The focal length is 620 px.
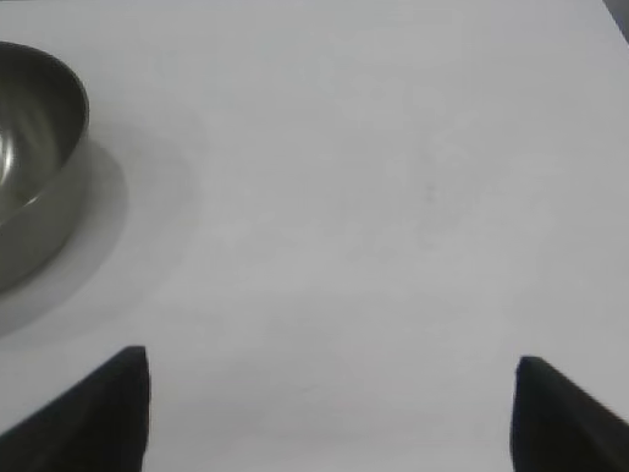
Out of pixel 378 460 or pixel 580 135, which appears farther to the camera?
pixel 580 135

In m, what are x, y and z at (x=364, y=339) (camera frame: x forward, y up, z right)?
(0.339, -0.056, 0.027)

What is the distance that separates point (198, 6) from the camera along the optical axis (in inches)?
21.96

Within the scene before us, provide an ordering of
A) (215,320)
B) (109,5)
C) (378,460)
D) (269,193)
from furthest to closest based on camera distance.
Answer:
1. (109,5)
2. (269,193)
3. (215,320)
4. (378,460)

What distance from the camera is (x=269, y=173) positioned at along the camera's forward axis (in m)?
0.423

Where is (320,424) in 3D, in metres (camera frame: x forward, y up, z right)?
(0.309, -0.093, 0.003)

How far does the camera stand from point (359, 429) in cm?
30.6

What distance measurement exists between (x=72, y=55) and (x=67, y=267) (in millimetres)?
219

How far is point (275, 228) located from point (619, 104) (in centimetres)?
27.3

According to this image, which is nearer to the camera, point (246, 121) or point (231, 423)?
point (231, 423)

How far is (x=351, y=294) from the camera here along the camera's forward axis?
1.173ft

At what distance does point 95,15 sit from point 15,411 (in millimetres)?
365

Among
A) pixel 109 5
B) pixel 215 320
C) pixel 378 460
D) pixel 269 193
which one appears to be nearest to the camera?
pixel 378 460

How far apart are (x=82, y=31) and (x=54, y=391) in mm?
334

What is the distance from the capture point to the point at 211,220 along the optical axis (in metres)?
0.397

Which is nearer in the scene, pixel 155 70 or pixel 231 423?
pixel 231 423

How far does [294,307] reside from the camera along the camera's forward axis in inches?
13.89

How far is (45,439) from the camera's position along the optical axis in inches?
3.44

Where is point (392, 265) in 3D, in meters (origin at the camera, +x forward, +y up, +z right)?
(0.369, -0.018, 0.046)

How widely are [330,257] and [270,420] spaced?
10.5cm

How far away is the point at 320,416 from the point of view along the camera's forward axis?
1.023 ft

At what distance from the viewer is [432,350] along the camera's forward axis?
0.333 meters

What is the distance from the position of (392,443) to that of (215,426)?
8.7 centimetres
